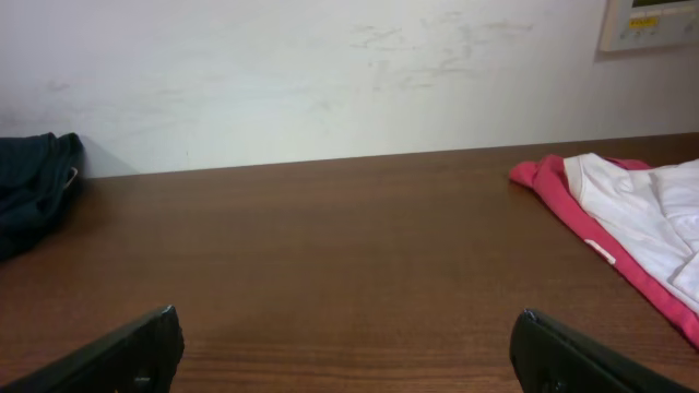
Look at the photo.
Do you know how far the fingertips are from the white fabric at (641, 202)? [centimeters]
42.2
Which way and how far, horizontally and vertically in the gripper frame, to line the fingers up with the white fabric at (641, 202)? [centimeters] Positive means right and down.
31.3, 9.1
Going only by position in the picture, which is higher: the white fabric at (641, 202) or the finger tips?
the white fabric at (641, 202)
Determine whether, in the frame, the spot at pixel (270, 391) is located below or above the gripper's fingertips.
below
